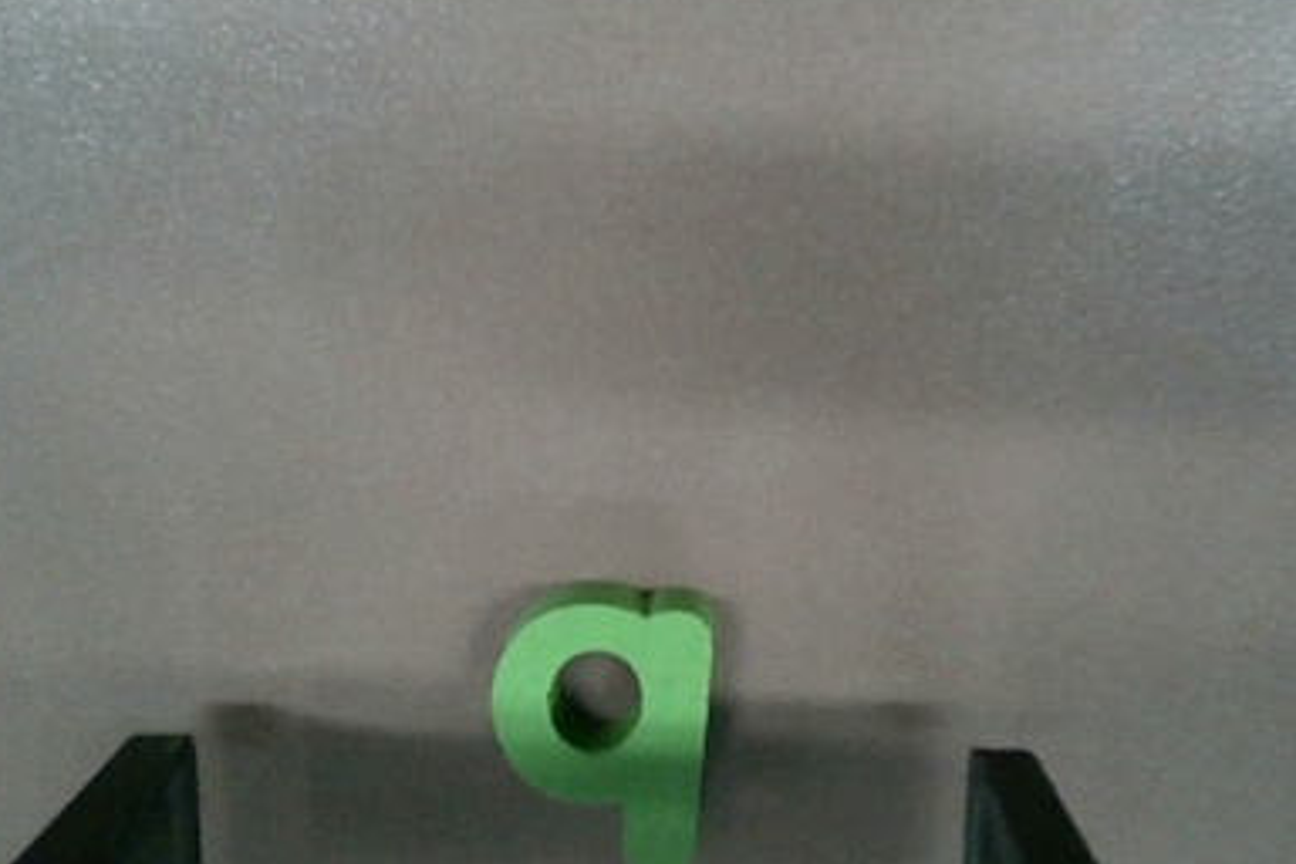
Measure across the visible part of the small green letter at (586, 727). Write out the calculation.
Physical size ≈ 2.4 cm
Opposite edges: (493, 718), (705, 739)
Size in pixels = √((705 − 493)² + (739 − 718)²) = 213 px
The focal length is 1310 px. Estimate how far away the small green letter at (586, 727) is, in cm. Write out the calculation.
Distance = focal length × physical size / size in pixels = 1310 × 2.4 / 213 = 14.8 cm
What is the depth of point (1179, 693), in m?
0.15
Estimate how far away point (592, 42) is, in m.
0.14
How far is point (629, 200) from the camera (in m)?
0.15
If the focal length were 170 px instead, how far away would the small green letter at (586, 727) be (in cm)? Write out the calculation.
Distance = focal length × physical size / size in pixels = 170 × 2.4 / 213 = 1.9 cm
